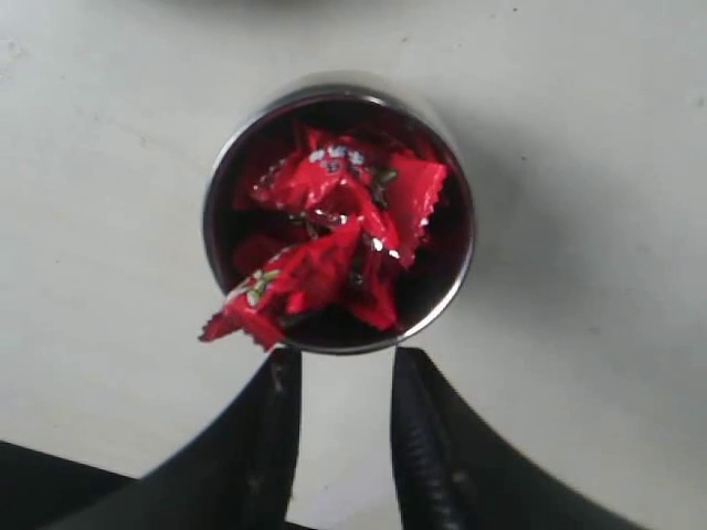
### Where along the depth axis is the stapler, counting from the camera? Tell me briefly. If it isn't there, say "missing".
missing

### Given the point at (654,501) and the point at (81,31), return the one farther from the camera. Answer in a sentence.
Of the point at (654,501) and the point at (81,31), the one with the larger depth is the point at (654,501).

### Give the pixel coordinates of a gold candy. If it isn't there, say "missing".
missing

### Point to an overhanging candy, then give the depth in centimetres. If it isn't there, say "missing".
(249,315), 11.8 cm

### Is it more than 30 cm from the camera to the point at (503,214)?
No.

